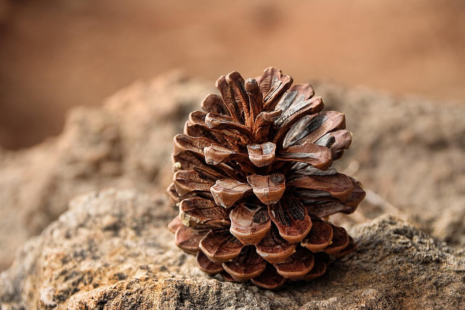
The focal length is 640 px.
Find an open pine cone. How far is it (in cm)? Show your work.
Location: (261, 182)
Edge pixels: (265, 70), (265, 287)
Span in the image = 287 - 70 = 217 px
Real span ~ 7.2 cm
Distance from the camera = focal length * real span / span in the image = 640 * 7.2 / 217 = 21.2 cm
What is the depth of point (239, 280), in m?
0.214
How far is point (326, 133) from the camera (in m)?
0.213
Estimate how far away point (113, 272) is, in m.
0.223
